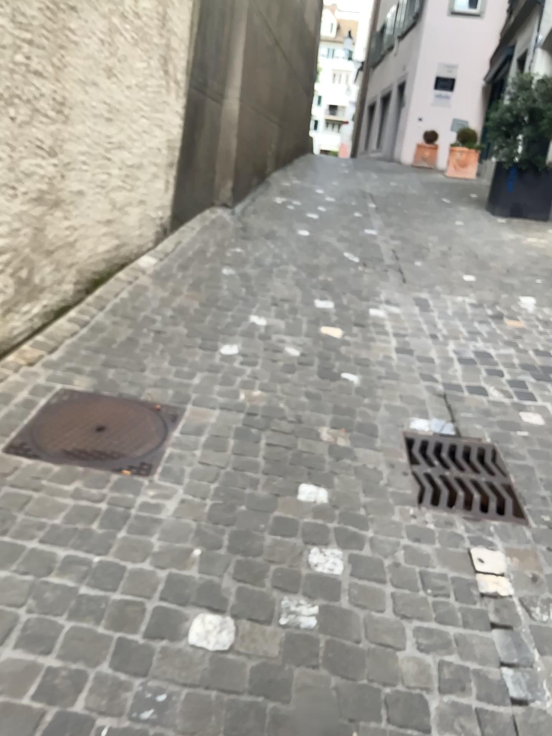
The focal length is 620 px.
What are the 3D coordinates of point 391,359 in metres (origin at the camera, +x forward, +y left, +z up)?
(3.18, -0.60, 0.00)

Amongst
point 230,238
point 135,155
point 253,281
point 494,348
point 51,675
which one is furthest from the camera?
point 230,238

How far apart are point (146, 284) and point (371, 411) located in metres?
1.66

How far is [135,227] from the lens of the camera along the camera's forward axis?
3873mm

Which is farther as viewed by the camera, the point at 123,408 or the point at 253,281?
the point at 253,281

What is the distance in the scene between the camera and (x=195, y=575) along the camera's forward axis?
1.64m

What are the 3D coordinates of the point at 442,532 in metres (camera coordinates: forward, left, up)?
(1.98, -0.53, -0.55)

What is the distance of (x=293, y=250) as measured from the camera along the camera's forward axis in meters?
4.82

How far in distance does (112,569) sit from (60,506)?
31 centimetres

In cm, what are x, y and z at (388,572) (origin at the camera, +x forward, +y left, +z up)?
(176, -32, -60)

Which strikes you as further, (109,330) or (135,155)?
(135,155)

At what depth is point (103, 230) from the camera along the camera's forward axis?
132 inches

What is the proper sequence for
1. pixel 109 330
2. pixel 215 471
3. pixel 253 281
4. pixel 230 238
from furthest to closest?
pixel 230 238 → pixel 253 281 → pixel 109 330 → pixel 215 471

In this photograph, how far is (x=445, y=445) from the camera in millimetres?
2512

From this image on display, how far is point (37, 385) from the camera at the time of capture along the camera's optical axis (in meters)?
2.49

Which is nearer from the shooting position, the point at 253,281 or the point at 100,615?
the point at 100,615

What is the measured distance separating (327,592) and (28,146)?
2.01 metres

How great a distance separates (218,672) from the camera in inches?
54.6

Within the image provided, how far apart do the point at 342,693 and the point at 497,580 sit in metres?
0.65

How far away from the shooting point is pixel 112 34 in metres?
3.14

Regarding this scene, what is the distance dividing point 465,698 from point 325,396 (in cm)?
144

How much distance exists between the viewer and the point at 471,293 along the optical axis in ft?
14.5

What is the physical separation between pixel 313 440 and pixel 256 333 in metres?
1.02
